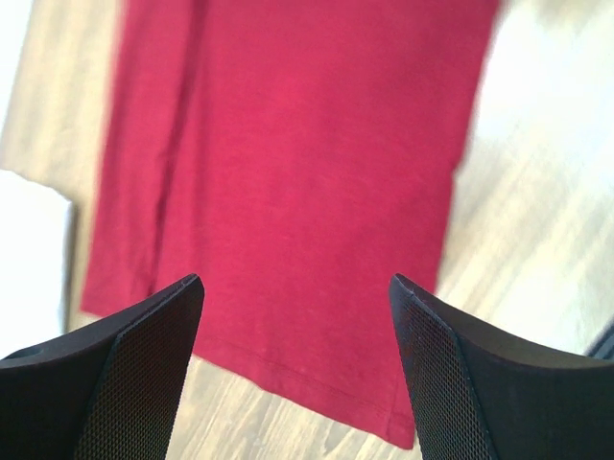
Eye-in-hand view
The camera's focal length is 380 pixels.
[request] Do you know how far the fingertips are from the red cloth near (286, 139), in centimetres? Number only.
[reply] 20.6
